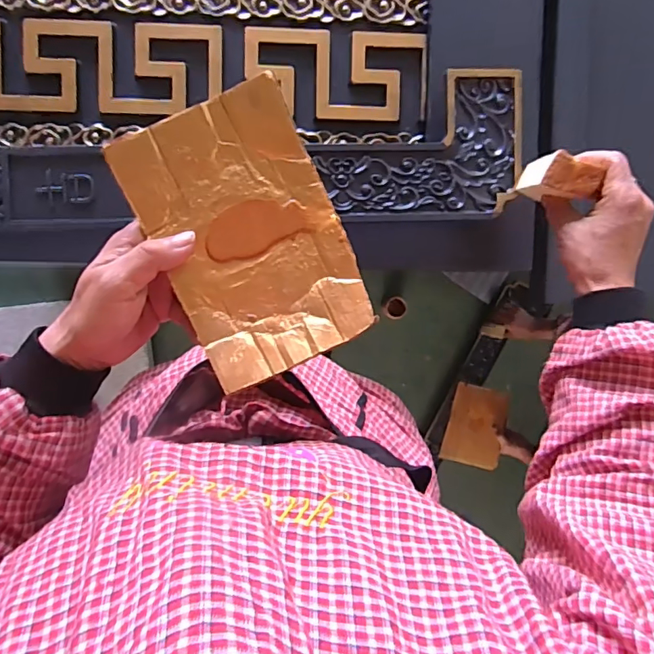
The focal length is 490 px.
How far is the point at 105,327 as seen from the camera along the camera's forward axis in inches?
10.95

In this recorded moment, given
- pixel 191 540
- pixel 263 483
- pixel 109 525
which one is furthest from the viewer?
pixel 263 483

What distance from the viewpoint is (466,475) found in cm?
121.5

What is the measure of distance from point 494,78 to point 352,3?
173 millimetres

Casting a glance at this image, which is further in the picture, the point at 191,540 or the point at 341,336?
the point at 341,336

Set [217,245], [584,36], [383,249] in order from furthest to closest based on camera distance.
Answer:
[383,249] → [584,36] → [217,245]

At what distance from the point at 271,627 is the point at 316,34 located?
1.746 ft

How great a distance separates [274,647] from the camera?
16.7cm

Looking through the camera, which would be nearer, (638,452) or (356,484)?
(356,484)

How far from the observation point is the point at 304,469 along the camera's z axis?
0.892 feet

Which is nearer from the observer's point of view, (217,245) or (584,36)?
(217,245)

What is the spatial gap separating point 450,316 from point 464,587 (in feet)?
3.482

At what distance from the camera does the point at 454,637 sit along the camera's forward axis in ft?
0.715

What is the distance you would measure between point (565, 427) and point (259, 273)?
0.854 ft

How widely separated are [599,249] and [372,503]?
280 mm

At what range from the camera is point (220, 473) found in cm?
26.0

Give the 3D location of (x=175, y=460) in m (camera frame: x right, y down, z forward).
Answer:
(-0.081, 0.071, 0.258)

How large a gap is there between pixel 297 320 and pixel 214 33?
0.369 meters

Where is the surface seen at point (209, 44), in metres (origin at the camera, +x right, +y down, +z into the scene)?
(-0.123, -0.293, 0.501)

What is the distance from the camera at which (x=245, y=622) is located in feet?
0.557

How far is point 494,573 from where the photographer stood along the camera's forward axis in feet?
0.846

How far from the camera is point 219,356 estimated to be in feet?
0.998

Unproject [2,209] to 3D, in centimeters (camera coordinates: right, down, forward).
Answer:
(-29.8, -10.7, 43.6)
